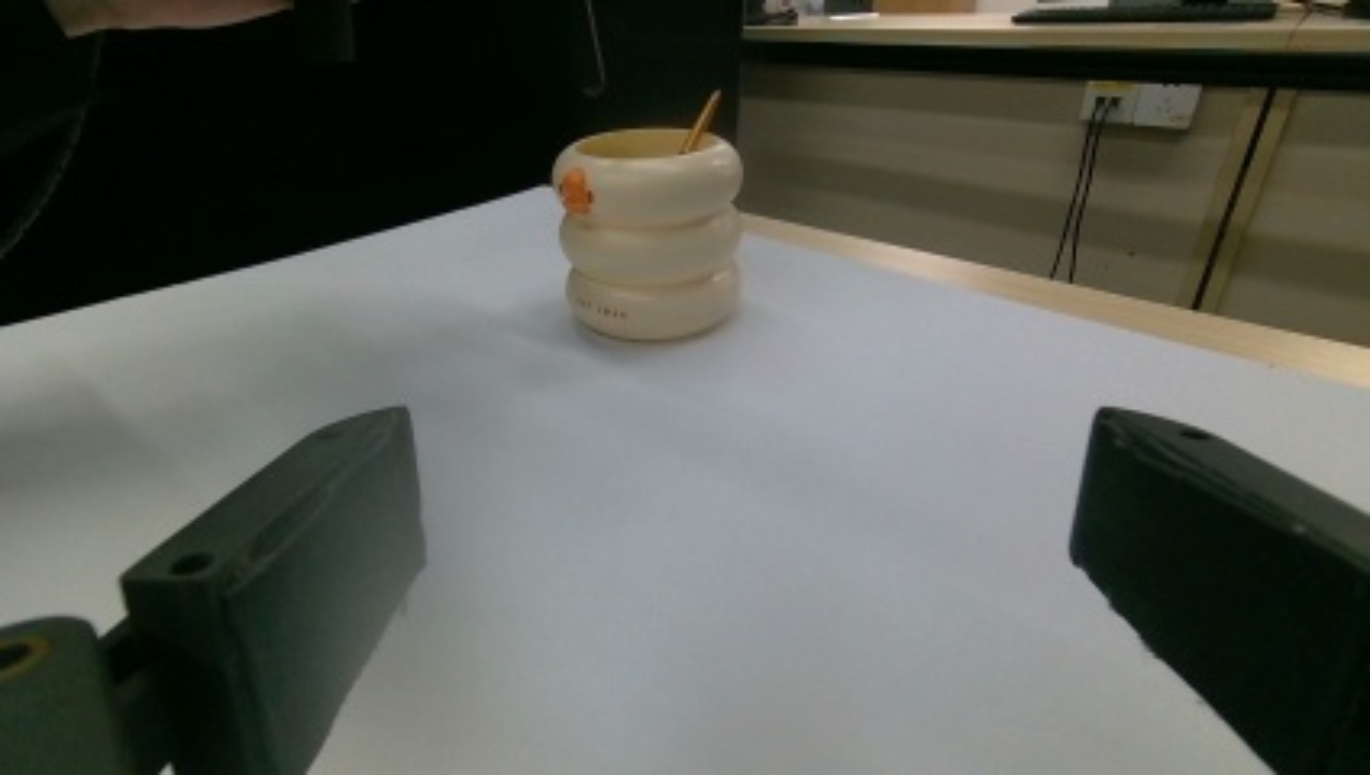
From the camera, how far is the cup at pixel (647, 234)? 35.5 centimeters.
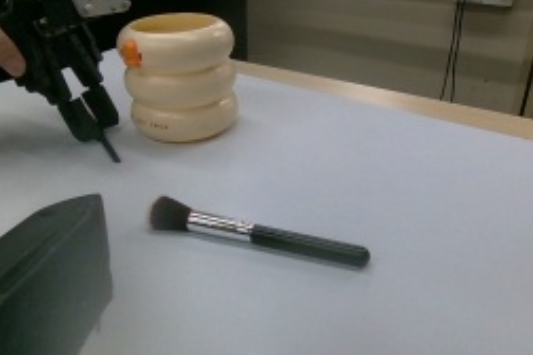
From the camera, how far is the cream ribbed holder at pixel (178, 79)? 38.6 centimeters.
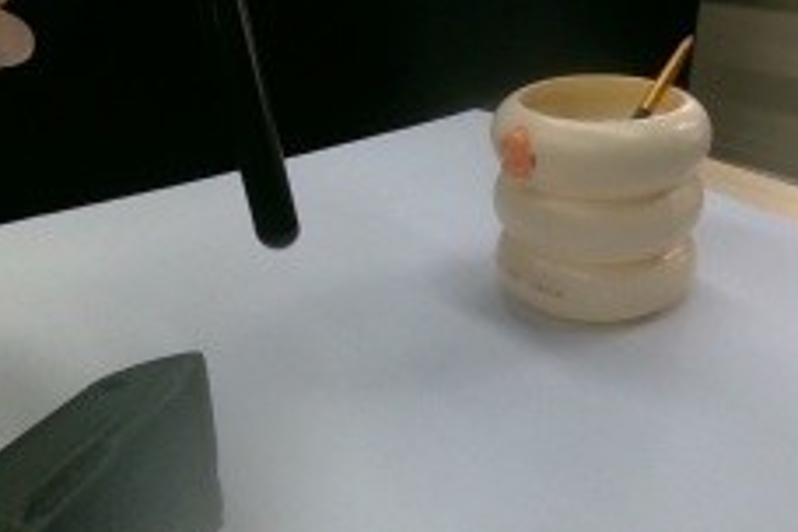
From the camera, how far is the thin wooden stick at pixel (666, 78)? 36.1 centimeters.
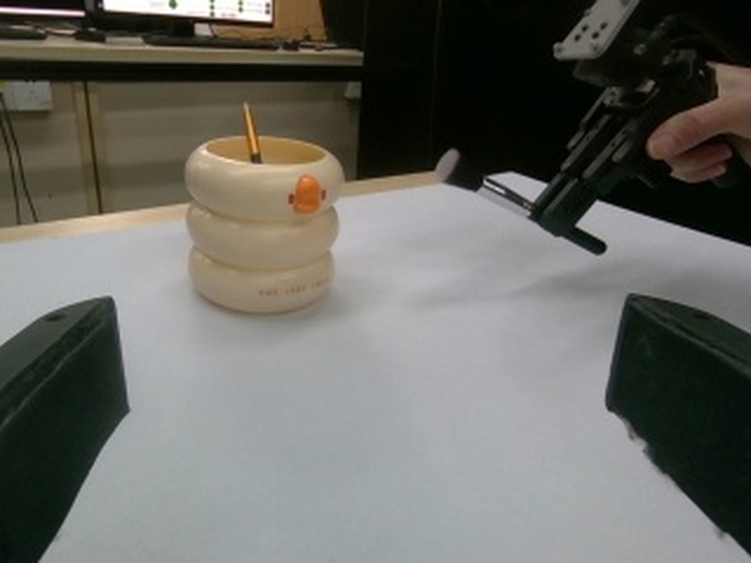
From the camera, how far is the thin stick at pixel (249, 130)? 35.6 centimeters.
